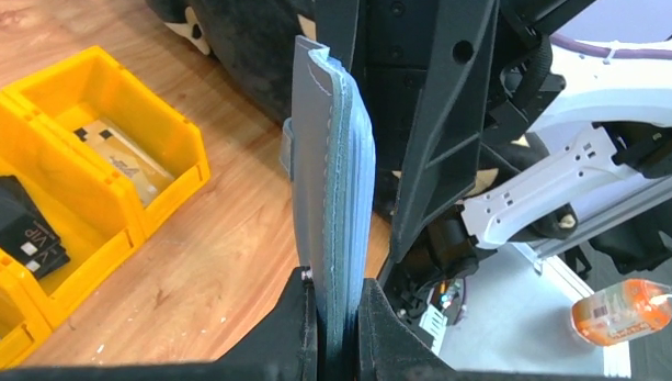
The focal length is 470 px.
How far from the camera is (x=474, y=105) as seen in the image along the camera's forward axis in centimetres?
20.2

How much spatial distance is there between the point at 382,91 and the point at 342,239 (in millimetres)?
140

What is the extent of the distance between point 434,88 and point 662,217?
2492 mm

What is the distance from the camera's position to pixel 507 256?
901mm

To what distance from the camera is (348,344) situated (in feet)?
0.340

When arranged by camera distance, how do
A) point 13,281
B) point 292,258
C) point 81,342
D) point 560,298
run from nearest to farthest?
point 13,281 → point 81,342 → point 292,258 → point 560,298

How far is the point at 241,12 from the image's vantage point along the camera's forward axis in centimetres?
54.8

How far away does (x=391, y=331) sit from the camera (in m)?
0.094

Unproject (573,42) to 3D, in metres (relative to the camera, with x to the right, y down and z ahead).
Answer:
(0.179, -0.111, 0.358)

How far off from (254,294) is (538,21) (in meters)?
0.411

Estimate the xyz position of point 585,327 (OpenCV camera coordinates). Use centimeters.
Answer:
(48.1, 26.3, 88.1)

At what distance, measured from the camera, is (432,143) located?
0.173 metres

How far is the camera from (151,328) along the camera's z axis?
46.6 cm

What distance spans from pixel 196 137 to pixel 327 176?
473 millimetres

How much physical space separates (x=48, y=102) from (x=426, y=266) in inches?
19.83

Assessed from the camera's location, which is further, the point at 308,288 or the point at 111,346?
the point at 111,346

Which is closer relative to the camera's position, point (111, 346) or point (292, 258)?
point (111, 346)

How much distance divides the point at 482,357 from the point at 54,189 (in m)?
0.619

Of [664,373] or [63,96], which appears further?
[664,373]

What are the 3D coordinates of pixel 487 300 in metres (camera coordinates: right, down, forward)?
(0.259, 0.188, 0.796)

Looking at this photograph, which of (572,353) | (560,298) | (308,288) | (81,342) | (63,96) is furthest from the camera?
(560,298)

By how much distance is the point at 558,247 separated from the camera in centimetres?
93.2

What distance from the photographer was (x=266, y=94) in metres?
0.629
